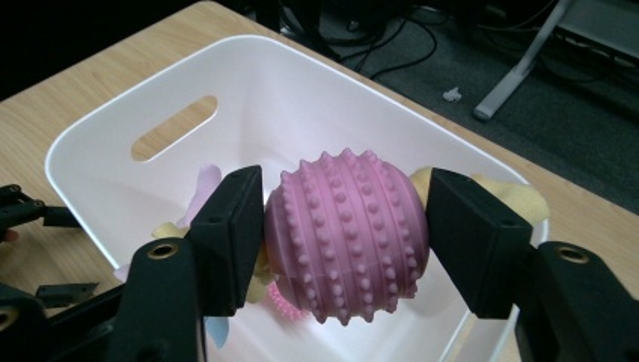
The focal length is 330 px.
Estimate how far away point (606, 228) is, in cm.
33.7
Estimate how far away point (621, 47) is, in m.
1.240
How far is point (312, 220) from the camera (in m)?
0.093
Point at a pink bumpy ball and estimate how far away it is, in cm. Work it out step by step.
Position in the image: (347, 230)
Edge pixels: (267, 250), (426, 223)
Apparent size = √((426 - 267)² + (250 - 223)²) = 161 px
Real size ≈ 4.8 cm
Distance = focal length × real size / apparent size = 330 × 4.8 / 161 = 9.8 cm
